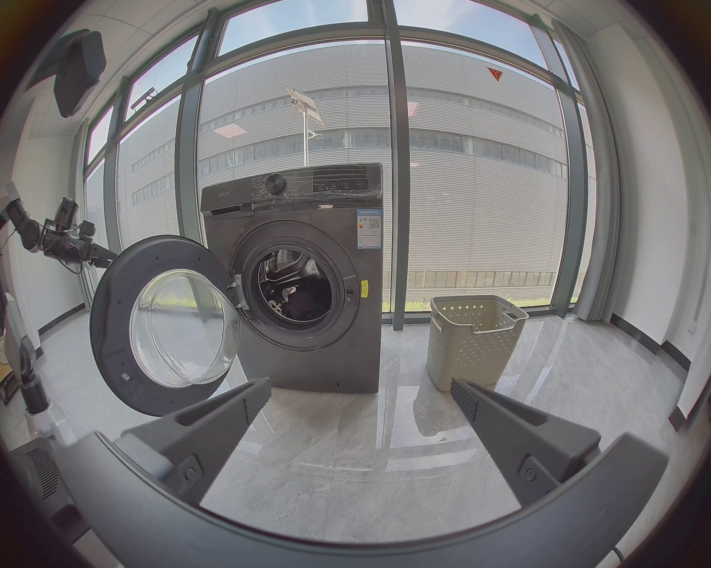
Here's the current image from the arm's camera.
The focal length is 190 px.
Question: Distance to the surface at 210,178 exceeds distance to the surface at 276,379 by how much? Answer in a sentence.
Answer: With the surface at 276,379 set to zero depth, the surface at 210,178 sits at 32.6 centimetres.

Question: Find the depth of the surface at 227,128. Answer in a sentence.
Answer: From the lens, the surface at 227,128 is about 93.2 centimetres away.

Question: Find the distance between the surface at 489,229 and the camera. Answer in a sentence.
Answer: The distance from the camera to the surface at 489,229 is 106.3 centimetres.

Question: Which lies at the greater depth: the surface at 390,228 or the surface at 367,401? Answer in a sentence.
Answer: Comparing the surface at 390,228 with the surface at 367,401, the object at greater depth is the surface at 390,228.

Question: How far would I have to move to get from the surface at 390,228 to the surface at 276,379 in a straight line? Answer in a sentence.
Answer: A straight line from the surface at 390,228 to the surface at 276,379 would be 97.8 centimetres long.

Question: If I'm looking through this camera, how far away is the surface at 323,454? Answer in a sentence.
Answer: Looking through the camera, the surface at 323,454 is about 48.8 centimetres away.

